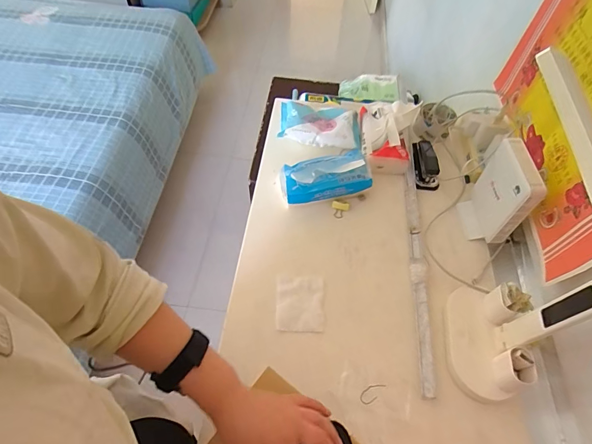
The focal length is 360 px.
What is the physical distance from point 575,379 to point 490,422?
128 millimetres

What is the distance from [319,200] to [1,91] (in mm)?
1272

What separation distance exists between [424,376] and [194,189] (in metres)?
1.443

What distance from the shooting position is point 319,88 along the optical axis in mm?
1351

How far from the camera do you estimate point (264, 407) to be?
408 millimetres

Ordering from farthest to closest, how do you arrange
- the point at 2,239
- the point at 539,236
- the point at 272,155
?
the point at 272,155 > the point at 539,236 > the point at 2,239

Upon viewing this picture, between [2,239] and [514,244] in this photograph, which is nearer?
[2,239]

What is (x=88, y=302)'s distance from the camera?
339 mm

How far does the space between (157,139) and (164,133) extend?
53 mm

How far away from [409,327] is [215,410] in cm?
31.7

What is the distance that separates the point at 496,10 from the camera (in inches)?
60.30

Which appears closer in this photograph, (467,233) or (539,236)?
(539,236)

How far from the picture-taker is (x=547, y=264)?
1.794 feet

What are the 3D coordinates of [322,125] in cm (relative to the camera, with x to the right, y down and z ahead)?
(5.5, -20.4, 76.5)

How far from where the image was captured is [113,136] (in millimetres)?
1181

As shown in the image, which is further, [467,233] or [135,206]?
[135,206]

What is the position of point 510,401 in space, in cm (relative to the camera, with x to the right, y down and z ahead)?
(30.0, 25.2, 50.9)

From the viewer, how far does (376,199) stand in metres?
0.709

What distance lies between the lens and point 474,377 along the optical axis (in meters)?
0.524

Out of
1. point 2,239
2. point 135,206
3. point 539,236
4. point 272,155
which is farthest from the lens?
point 135,206

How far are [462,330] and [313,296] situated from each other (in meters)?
0.236

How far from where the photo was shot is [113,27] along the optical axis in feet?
4.927

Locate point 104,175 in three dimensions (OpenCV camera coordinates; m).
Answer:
(-0.590, -0.144, 1.121)
